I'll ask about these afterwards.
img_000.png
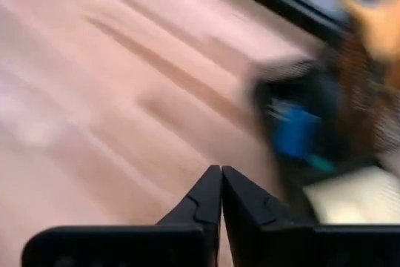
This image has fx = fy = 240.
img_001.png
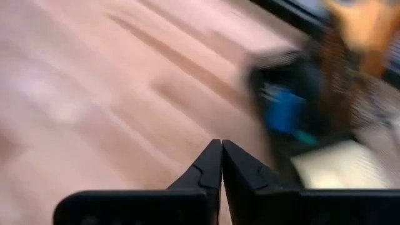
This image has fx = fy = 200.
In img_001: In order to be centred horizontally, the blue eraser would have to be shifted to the left.
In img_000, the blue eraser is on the right.
